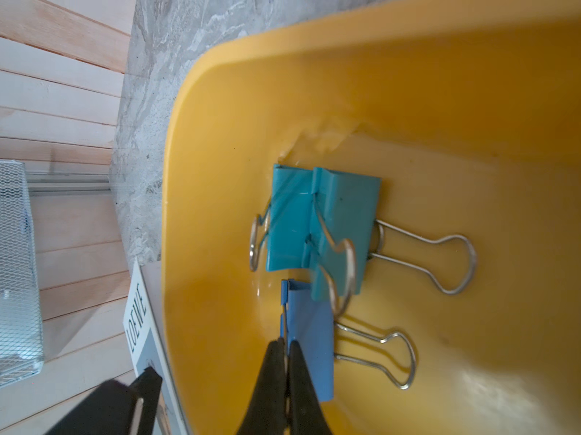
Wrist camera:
The vector from the blue binder clip at (311, 339) to the spot at (21, 187) has a length of 0.589 meters.
The vector from the spot at (121, 116) to the spot at (118, 207) has a length of 0.177 meters.
The vector from the spot at (284, 358) to the spot at (25, 384) has a length of 0.577 meters.
The vector from the spot at (68, 219) to the spot at (243, 215) has a length of 0.597 meters.
By my estimate, the blue binder clip at (311, 339) is 0.119 meters from the camera.
